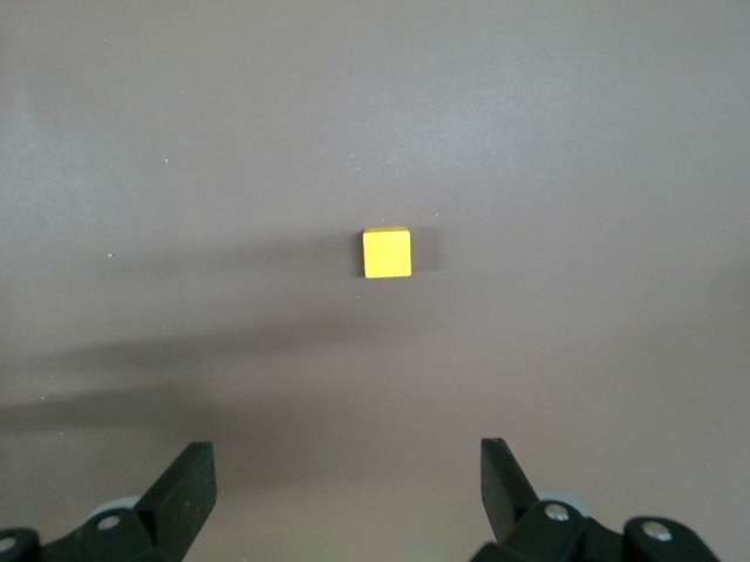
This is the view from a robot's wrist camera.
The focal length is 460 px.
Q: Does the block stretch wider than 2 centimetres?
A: Yes.
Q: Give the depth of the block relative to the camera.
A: Around 50.7 centimetres.
